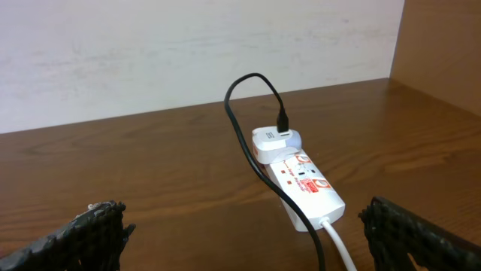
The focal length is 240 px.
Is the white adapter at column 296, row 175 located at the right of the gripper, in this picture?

Yep

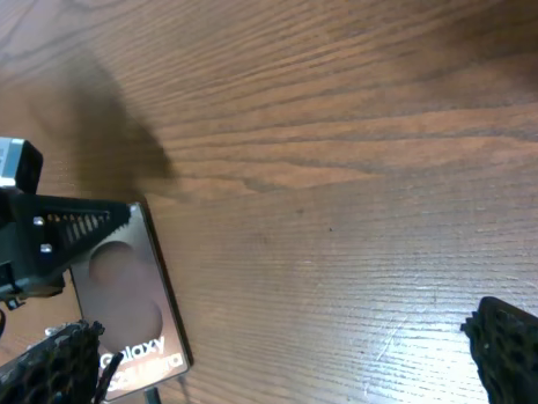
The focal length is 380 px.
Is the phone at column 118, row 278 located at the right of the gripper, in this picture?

Nope

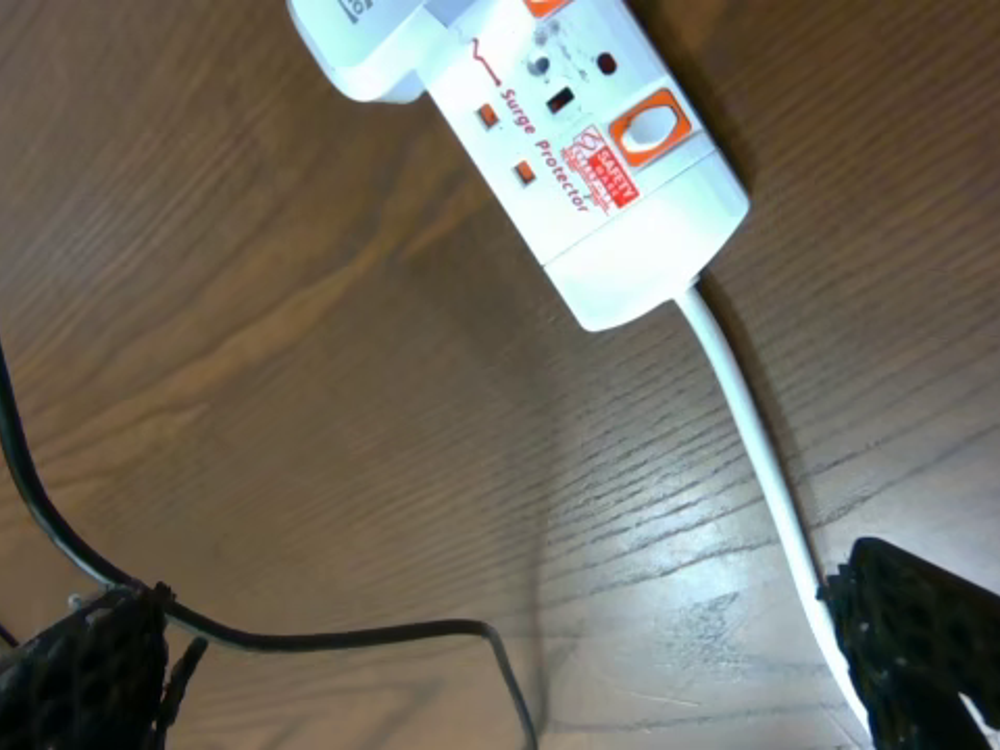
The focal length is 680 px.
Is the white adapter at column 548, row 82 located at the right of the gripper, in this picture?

Yep

